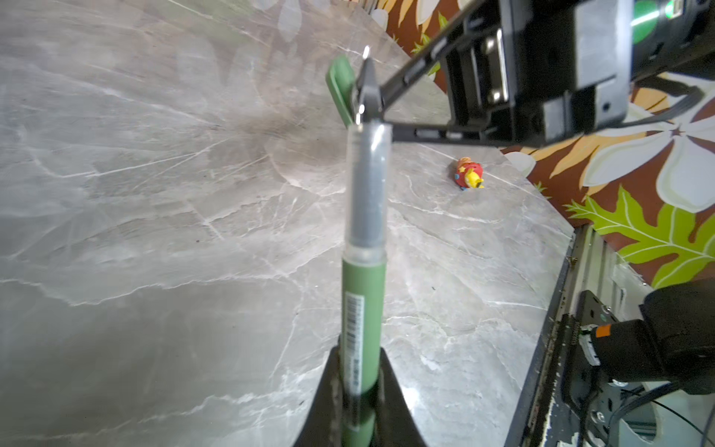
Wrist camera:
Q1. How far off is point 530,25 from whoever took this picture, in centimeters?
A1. about 10.6 centimeters

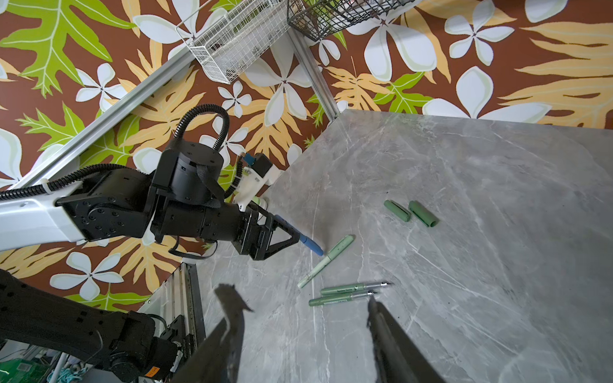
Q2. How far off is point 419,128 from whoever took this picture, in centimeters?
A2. about 53.2 centimeters

